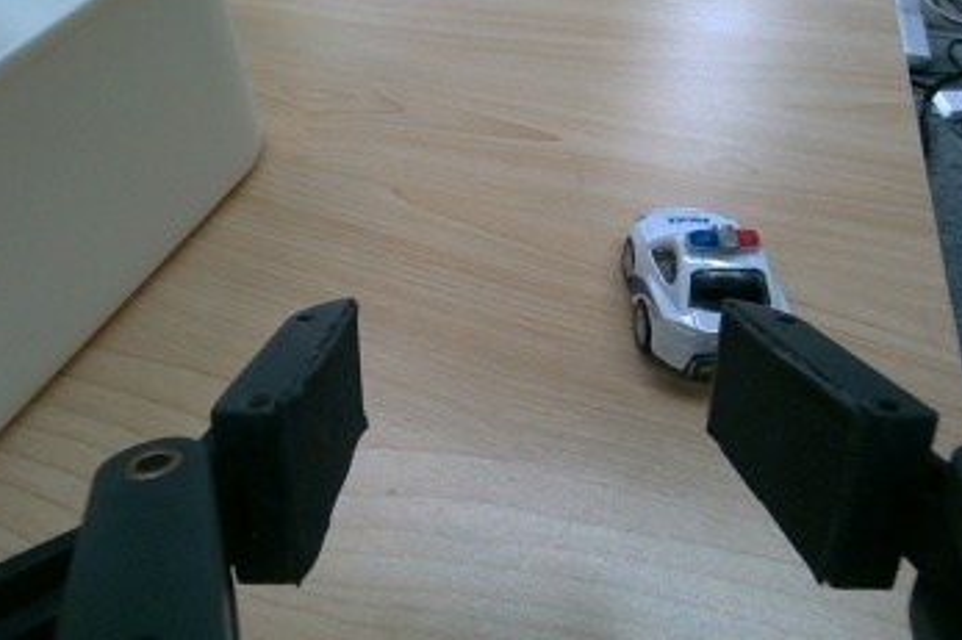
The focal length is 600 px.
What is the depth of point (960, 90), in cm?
125.1
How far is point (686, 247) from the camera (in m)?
0.176
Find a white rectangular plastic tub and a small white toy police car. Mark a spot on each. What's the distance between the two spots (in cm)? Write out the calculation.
White rectangular plastic tub: at (79, 134), depth ~ 16.2 cm
Small white toy police car: at (694, 264), depth ~ 17.4 cm
Difference in the image plane ~ 17.5 cm
Depth difference = 17.4 - 16.2 = 1.2 cm
Total distance = sqrt(difference in the image plane**2 + depth difference**2) = sqrt(17.5**2 + 1.2**2) = 17.5 cm
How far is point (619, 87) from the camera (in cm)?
28.1
